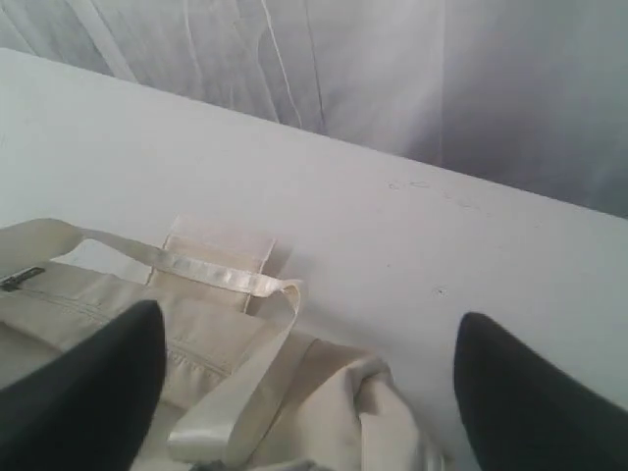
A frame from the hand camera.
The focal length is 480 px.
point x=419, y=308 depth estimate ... 0.411 m.
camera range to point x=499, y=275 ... 0.418 m.
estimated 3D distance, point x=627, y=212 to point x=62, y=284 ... 0.528 m.
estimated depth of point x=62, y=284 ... 0.365 m.
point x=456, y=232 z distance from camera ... 0.450 m.
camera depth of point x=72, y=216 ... 0.537 m.
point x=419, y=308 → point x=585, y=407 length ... 0.340 m.
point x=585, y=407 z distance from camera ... 0.078 m.
